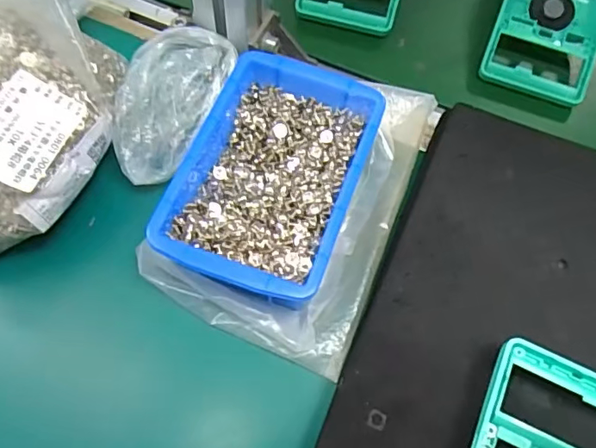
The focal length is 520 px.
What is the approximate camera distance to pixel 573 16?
16.35 inches

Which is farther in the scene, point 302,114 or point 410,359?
point 302,114

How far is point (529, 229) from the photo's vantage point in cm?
31.5

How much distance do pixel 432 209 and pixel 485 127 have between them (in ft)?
0.25

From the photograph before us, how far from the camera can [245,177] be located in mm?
330

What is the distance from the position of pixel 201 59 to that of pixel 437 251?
19.8 cm

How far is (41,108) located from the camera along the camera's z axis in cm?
28.5

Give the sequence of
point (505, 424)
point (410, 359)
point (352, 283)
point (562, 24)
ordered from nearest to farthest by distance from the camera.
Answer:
point (505, 424)
point (410, 359)
point (352, 283)
point (562, 24)

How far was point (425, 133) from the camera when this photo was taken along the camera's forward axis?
0.37 metres

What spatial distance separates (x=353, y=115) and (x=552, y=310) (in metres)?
0.17

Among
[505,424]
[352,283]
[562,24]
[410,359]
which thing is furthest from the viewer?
[562,24]

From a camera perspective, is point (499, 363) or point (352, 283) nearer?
point (499, 363)

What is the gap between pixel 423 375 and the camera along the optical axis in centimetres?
27.6

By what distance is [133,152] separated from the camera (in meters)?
0.33

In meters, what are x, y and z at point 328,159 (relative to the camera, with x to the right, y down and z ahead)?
(0.019, -0.040, 0.329)

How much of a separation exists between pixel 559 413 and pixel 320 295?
14.1 centimetres

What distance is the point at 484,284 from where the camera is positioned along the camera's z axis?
0.30m

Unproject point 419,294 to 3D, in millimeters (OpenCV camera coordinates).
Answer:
(69, 40, 296)

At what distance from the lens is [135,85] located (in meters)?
0.34

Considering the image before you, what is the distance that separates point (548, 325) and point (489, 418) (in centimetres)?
7.1

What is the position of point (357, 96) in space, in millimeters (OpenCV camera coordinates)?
(38, -81, 330)

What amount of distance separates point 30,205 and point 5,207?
18 millimetres
